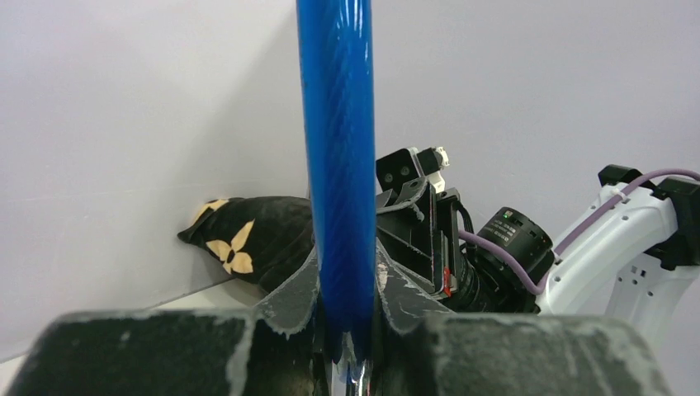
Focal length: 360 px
Could you check if point (270,85) is closer to the camera than 40 centimeters? -> no
Find the depth of point (111,239). -> The camera is 64.0 centimeters from point (111,239).
How far away does point (220,124) sit from the point where this was shot? -> 77.4 centimeters from the camera.
At what distance from the camera does point (667,318) appear? -> I'd estimate 39.9 centimeters.
What is the distance between the camera and point (201,135)? -> Somewhere near 73.9 centimeters.
Answer this for the image: point (65,300) closer to the camera than point (420,234)? -> no
